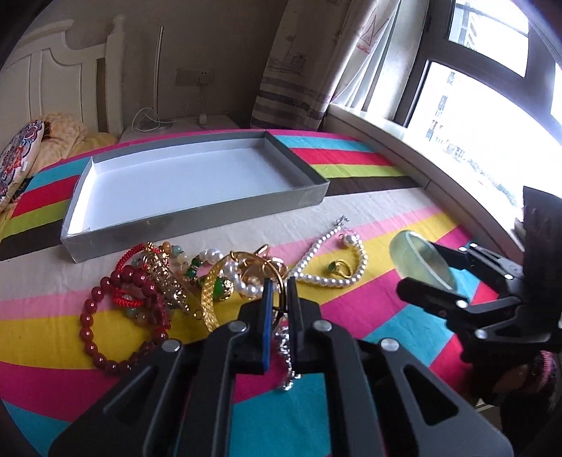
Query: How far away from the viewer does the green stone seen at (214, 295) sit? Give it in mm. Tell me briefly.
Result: Estimated at 147 millimeters.
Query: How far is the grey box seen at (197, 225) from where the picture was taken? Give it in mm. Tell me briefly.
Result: Roughly 190 millimeters from the viewpoint.
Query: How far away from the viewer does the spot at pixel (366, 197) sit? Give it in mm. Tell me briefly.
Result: Close to 316 millimeters.
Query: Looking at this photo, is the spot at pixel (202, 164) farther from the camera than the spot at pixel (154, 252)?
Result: Yes
